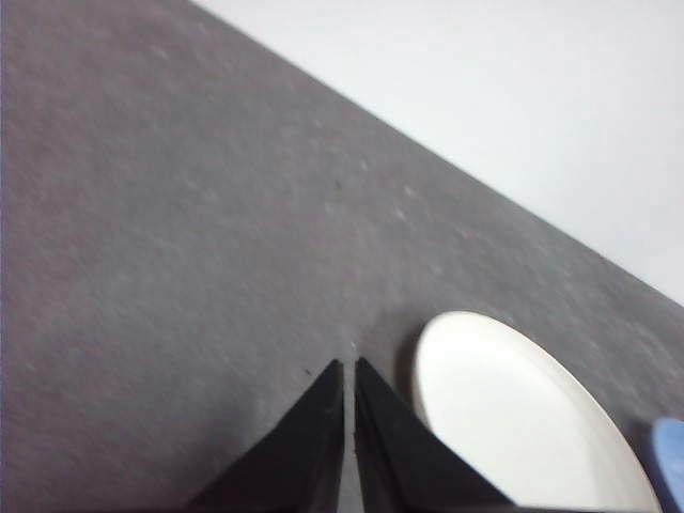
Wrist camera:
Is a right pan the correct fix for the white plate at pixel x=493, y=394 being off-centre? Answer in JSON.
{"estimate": "yes"}

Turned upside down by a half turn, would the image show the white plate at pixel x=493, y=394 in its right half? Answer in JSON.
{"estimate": "no"}

